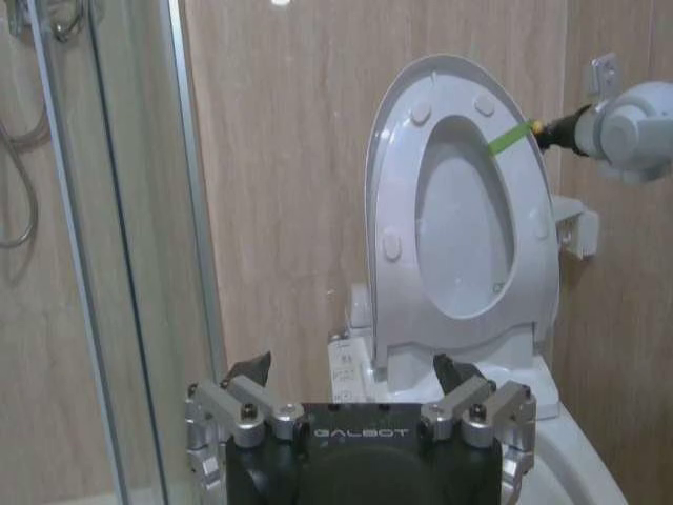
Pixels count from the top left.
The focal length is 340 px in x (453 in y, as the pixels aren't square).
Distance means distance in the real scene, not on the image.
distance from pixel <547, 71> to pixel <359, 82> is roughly 56.8 cm
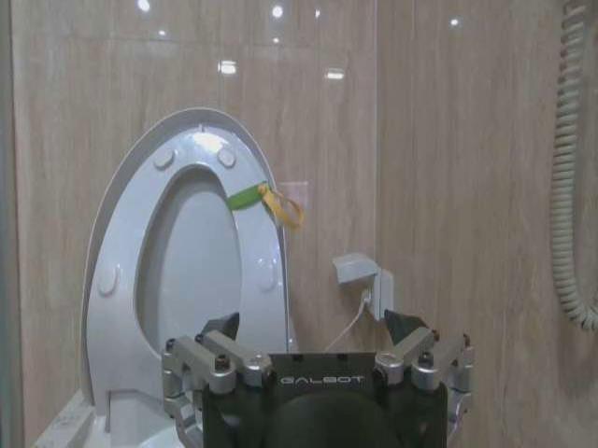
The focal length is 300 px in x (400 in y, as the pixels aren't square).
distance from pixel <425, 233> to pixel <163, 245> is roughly 55.5 cm
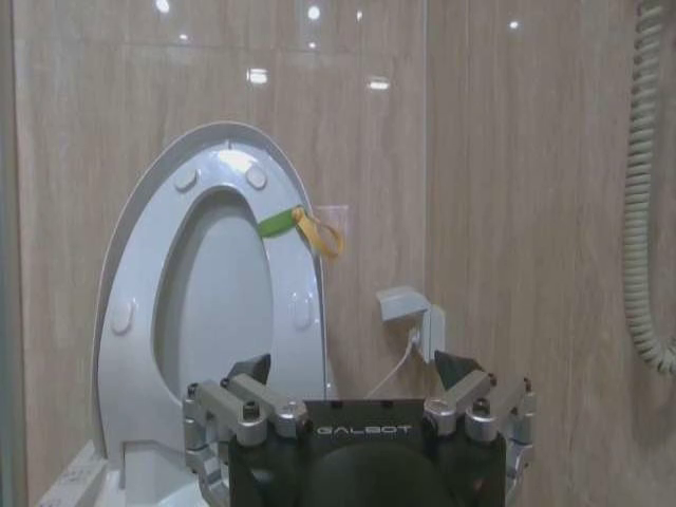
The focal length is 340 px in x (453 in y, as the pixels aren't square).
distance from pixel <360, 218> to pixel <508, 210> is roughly 44.8 cm
